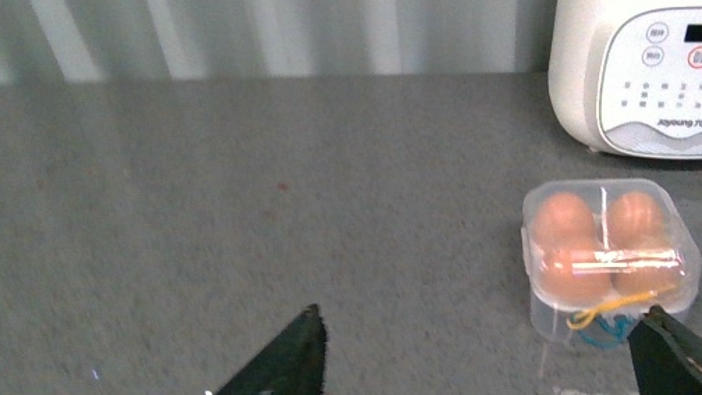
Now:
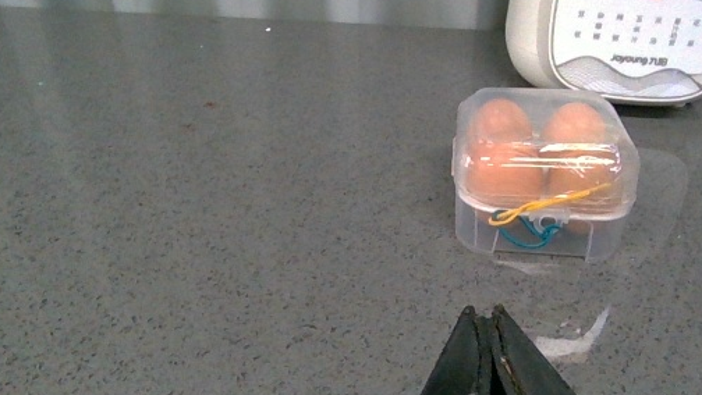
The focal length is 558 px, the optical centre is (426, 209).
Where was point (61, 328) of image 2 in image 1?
out of view
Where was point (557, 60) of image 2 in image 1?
[605, 126]
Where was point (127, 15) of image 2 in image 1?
[184, 83]
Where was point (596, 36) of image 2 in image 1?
[642, 104]
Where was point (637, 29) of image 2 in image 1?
[681, 96]
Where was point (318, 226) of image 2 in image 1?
[406, 321]
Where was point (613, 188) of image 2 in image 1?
[679, 288]
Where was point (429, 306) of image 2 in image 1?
out of view
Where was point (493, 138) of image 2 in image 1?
[563, 243]
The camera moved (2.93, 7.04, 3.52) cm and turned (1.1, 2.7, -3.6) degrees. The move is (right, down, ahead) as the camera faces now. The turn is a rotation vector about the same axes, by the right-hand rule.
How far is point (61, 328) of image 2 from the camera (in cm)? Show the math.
Same point in image 1: out of view, so can't triangulate
Depth ≈ 25.7 cm
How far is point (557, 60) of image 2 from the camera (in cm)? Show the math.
Same point in image 1: (605, 126)
Lens distortion: small
Corrected for the turn = (605, 126) rotated by (-1.1, -2.7, 3.6) degrees = (580, 148)
Shift in y = 148 - 60 = 88 px
Pixels from centre = 148 - 209 = -61 px
Depth = (focal length × move down - pixels from centre × move ahead) / shift = (558 × 7.04 - (-61) × 3.52) / 88 = (3928.32 - (-214.72)) / 88 = 4143.04 / 88 = 47.1 cm
